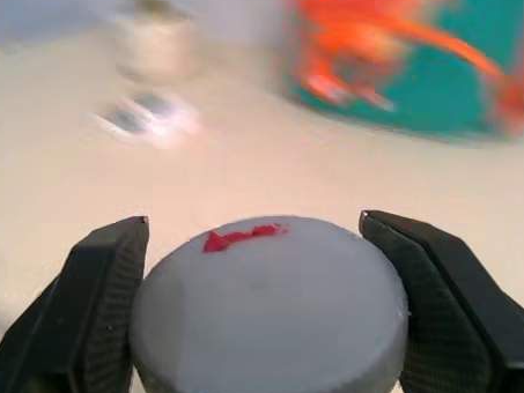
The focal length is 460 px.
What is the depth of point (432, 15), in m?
0.400
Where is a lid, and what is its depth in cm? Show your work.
Position in the image: (267, 326)
Edge pixels: (132, 332), (407, 332)
Apparent span = 407 − 132 = 275 px
Real span ≈ 4.3 cm
Distance from the camera = focal length × real span ÷ apparent span = 460 × 4.3 ÷ 275 = 7.2 cm
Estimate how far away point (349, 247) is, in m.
0.083
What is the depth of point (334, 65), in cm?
45.1
